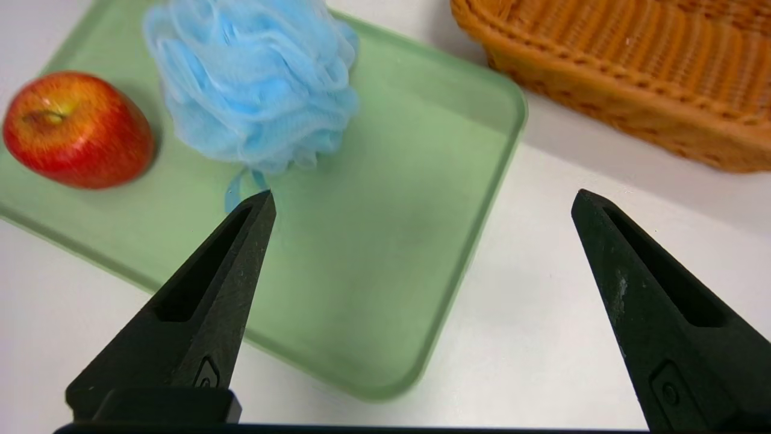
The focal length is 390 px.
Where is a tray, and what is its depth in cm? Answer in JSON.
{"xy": [373, 253], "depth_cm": 29.2}
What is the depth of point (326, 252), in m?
0.29
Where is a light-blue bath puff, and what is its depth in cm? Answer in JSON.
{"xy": [255, 84], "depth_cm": 23.2}
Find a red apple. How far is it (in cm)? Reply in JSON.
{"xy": [79, 130], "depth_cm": 24.5}
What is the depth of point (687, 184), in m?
0.31
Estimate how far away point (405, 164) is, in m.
0.31
